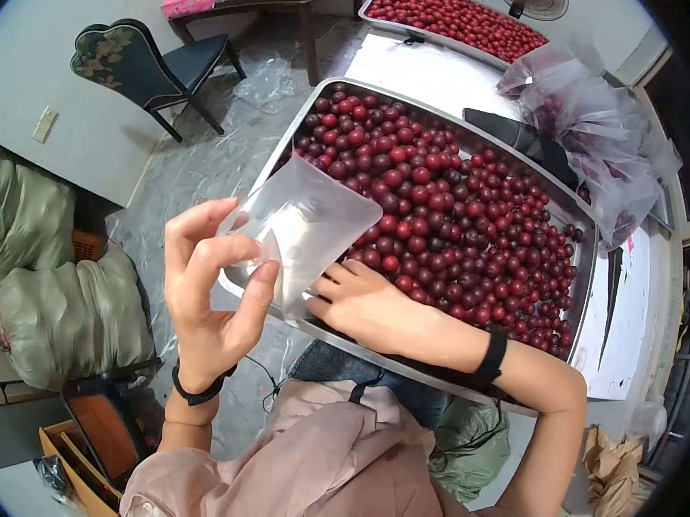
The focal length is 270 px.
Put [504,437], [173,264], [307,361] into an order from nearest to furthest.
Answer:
[173,264]
[307,361]
[504,437]

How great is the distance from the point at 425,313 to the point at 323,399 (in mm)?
321

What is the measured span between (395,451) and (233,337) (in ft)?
0.876

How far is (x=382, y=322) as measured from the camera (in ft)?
0.790

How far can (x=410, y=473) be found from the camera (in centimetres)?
20.5

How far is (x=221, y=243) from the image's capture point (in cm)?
13.7

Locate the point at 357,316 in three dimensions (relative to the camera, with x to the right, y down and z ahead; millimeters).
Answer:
(12, 56, 255)

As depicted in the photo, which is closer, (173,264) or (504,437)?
(173,264)

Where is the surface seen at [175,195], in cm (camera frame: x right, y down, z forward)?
(-97.1, -36.5, 127.4)

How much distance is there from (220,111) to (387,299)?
69.24 inches

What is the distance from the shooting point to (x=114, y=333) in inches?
35.21

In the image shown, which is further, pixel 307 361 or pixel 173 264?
pixel 307 361

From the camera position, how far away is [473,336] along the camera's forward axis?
215mm

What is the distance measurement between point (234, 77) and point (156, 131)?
0.945 metres

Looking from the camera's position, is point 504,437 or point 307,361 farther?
point 504,437

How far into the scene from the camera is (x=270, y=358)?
1.163 metres

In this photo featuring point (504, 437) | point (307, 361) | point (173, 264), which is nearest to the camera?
point (173, 264)

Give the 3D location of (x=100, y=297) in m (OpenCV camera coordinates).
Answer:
(-1.147, 0.192, 0.846)

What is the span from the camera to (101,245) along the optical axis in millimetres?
1216

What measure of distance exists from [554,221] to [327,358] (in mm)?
531

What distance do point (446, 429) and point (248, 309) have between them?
1038 mm

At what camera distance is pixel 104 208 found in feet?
4.119

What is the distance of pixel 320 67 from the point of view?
1.306 metres
